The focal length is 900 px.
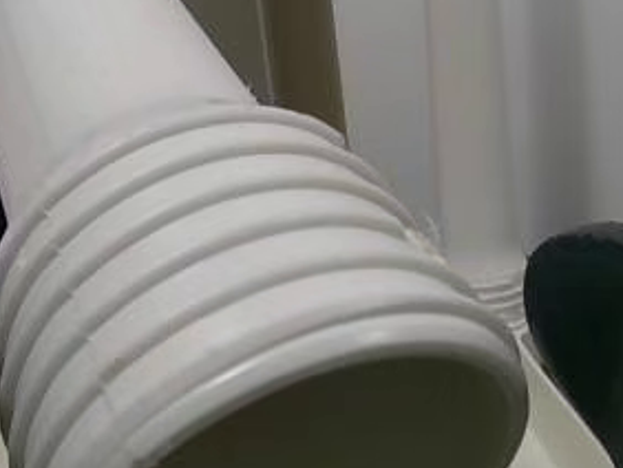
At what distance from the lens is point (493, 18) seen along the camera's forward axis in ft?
1.711

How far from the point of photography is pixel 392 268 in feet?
0.242

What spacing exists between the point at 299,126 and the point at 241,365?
31mm

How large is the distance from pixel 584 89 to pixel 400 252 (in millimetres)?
467

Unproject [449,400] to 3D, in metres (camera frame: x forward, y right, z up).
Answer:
(0.090, 0.013, -0.016)

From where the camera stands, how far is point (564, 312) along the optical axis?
0.311 feet

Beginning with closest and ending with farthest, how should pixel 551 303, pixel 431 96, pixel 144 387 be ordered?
1. pixel 144 387
2. pixel 551 303
3. pixel 431 96

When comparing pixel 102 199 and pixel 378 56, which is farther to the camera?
pixel 378 56

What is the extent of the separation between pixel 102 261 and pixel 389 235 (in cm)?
2.5

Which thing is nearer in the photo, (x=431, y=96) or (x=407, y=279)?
(x=407, y=279)

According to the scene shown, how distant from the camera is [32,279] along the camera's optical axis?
0.078 meters

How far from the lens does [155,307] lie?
0.223 feet

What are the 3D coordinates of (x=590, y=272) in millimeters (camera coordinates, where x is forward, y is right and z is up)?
(91, 27, -4)

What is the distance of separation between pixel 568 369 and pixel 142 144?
4.8 centimetres

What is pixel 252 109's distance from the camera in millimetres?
84

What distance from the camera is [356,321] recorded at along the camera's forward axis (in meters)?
0.067

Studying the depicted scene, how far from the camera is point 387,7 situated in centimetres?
54.6

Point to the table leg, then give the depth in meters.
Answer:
[160,243], 0.071 meters
